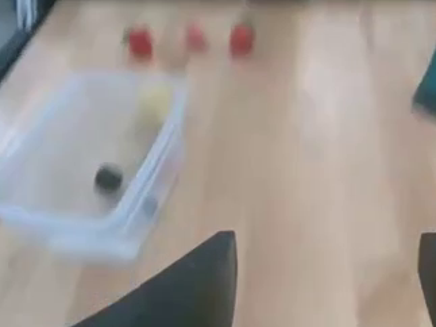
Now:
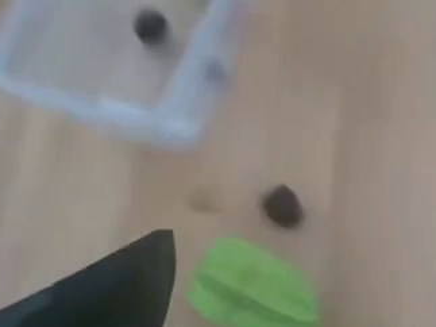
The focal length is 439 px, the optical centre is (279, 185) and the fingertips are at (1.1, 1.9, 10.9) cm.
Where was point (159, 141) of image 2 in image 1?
[104, 257]
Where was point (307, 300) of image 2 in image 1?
out of view
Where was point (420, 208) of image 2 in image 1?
[313, 299]
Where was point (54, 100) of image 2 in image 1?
[28, 216]
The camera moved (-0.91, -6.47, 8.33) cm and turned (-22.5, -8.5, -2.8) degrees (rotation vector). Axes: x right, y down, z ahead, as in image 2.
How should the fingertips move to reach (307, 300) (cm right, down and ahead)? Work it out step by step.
Match in image 1: out of view, so can't triangulate
Estimated depth ≈ 24.7 cm
Right of the camera = (x - centre x) · depth / focal length = (307 - 279) · 24.7 / 439 = 1.6 cm
Down from the camera = (y - centre y) · depth / focal length = (300 - 185) · 24.7 / 439 = 6.5 cm
From the fingertips = (right, down, depth) - fingertips = (1.6, 6.5, 24.7) - (1.1, 1.9, 10.9) = (0.5, 4.6, 13.8) cm
Would the fingertips close on that exact spot? no
